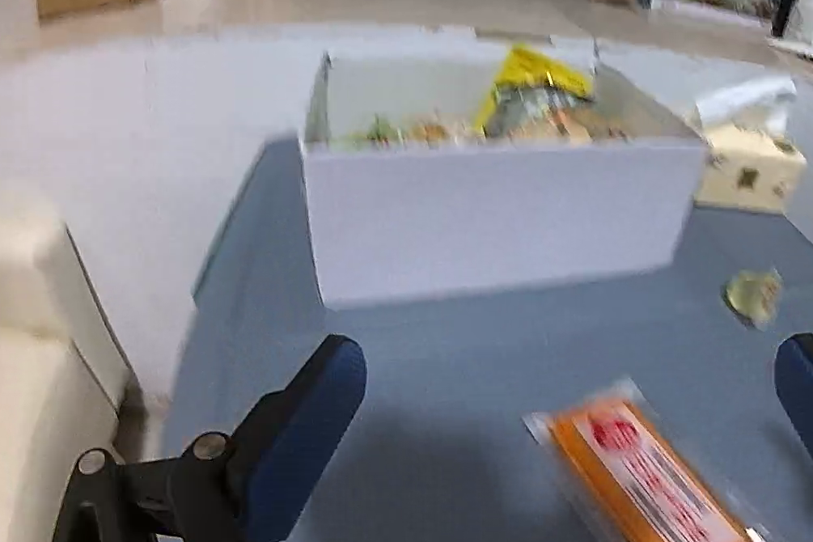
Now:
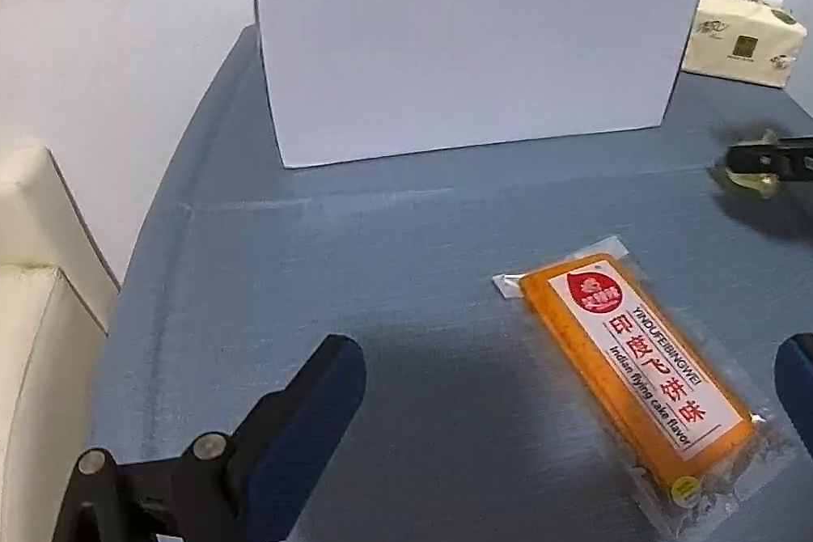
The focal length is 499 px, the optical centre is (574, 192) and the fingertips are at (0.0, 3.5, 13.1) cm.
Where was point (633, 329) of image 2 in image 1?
[648, 466]
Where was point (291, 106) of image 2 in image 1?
[334, 255]
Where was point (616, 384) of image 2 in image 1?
[634, 515]
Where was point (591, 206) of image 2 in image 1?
[608, 349]
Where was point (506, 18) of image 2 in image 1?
[531, 181]
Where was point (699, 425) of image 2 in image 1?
out of view
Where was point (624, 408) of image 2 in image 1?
[642, 534]
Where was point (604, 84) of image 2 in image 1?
[619, 234]
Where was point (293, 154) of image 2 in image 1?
[333, 296]
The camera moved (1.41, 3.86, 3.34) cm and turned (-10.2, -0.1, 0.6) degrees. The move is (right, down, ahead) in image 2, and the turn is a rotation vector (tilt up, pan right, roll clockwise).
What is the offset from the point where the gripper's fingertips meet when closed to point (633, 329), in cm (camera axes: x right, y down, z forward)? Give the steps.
Same point in image 1: (648, 466)
Lens distortion: too large to triangulate
Estimated depth ≈ 22.4 cm
Right of the camera ≈ 2.7 cm
Down from the camera ≈ 6.3 cm
From the fingertips = (right, down, depth) − fingertips = (2.7, 6.3, 22.4) − (0.0, 3.5, 13.1) = (2.7, 2.8, 9.3) cm
If I closed now, would that point be between the fingertips? no
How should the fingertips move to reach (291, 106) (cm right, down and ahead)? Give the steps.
Same point in image 1: (334, 255)
Lens distortion: too large to triangulate
Estimated depth ≈ 25.4 cm
Right of the camera ≈ -16.5 cm
Down from the camera ≈ -5.0 cm
From the fingertips = (right, down, depth) − fingertips = (-16.5, -5.0, 25.4) − (0.0, 3.5, 13.1) = (-16.5, -8.5, 12.3) cm
If I closed now, would that point be between the fingertips? no
